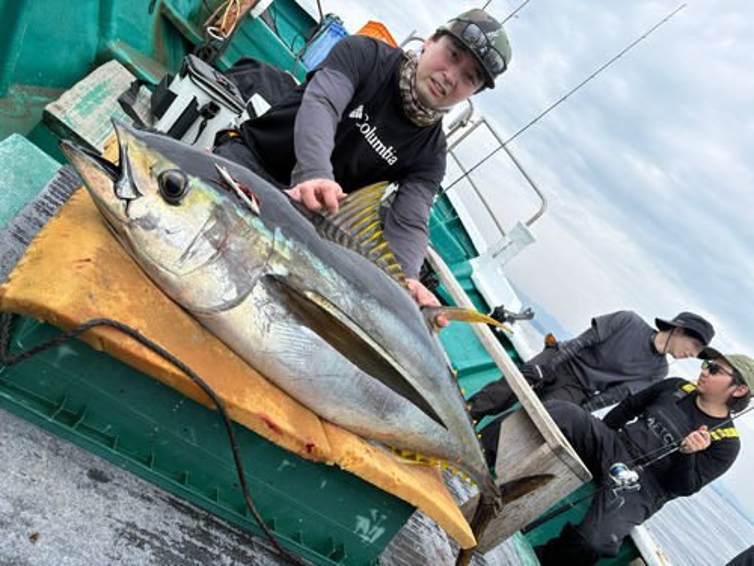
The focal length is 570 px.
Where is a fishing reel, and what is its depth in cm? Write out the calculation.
Location: (620, 485)
Edges: (611, 513), (626, 465)
Span in the image = √((626 − 611)² + (513 − 465)²) = 50 px
Physical span ≈ 19.7 cm
Distance from the camera = focal length × physical span / span in the image = 570 × 19.7 / 50 = 224.6 cm
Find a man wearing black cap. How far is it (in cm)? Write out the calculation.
Location: (377, 127)
Edges: (287, 190), (504, 33)
Span in the image = √((504 − 287)² + (190 − 33)²) = 268 px
Physical span ≈ 77.5 cm
Distance from the camera = focal length × physical span / span in the image = 570 × 77.5 / 268 = 164.8 cm
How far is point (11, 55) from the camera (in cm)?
159.5
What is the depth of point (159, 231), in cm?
99.7
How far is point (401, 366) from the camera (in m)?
1.206
